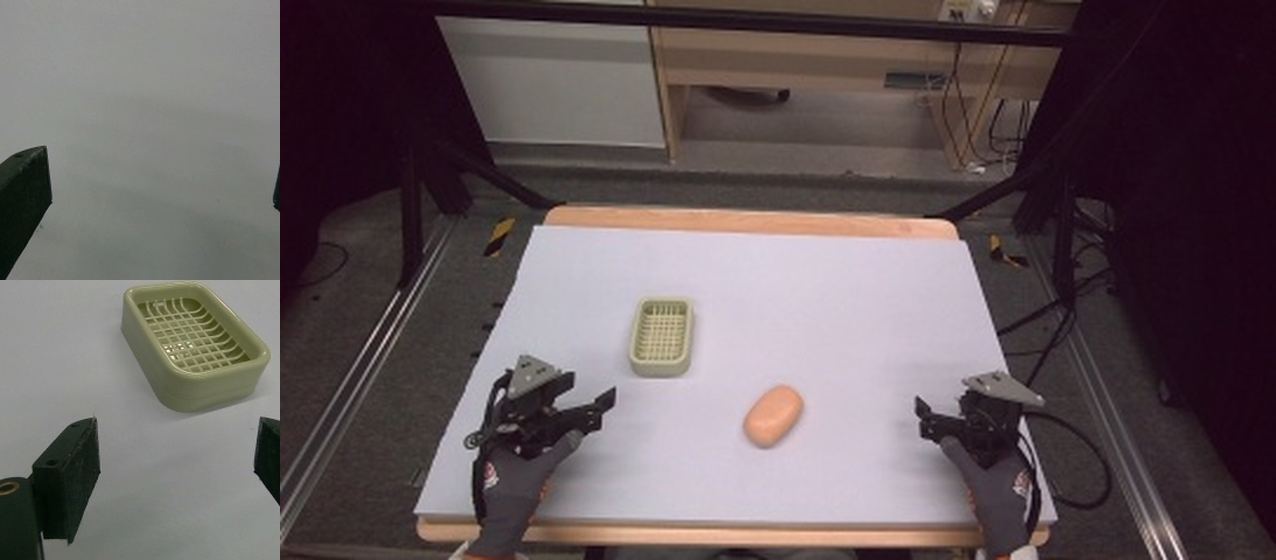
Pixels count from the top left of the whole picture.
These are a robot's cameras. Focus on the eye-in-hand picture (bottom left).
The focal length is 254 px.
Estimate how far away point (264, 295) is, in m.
0.305
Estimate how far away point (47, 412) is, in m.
0.176
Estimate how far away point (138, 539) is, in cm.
13.4
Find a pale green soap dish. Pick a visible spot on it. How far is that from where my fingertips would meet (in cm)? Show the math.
Where the fingertips would meet: at (172, 436), depth ≈ 11.4 cm
Pale green soap dish: at (195, 344), depth ≈ 21.6 cm
Ahead = object depth - fingertip depth = 21.6 - 11.4 = 10.2 cm
Right of the fingertips ≈ 2.9 cm
Down from the fingertips ≈ -7.2 cm
Straight-line distance = √(ahead² + right² + down²) = √(10.2² + 2.9² + (-7.2)²) = 12.8 cm
